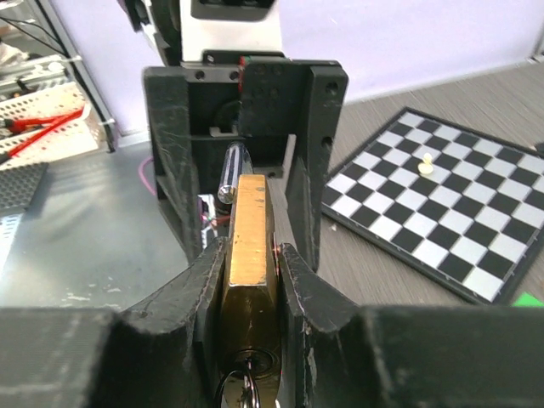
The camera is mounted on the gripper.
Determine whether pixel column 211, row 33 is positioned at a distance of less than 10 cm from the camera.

No

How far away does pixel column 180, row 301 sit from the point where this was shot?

8.3 cm

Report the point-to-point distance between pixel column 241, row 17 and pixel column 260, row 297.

16.6 cm

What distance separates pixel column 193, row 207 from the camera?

20.0 cm

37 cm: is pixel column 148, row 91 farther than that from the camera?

No

